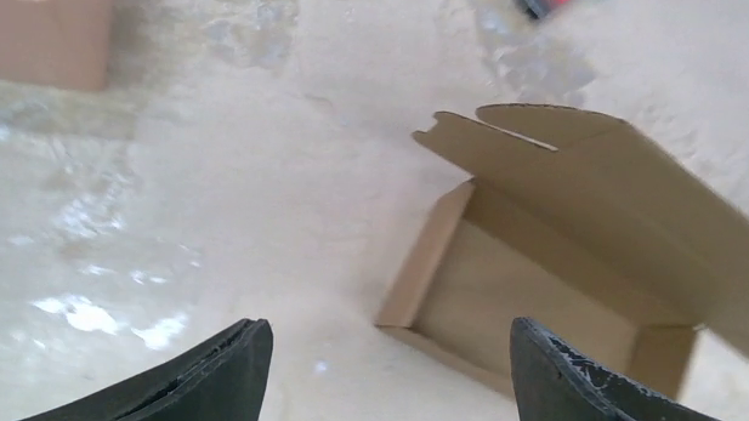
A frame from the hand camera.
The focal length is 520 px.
Measured at the fingertips, my distance to the plain brown cardboard paper box at pixel (584, 239) is 0.189 meters.
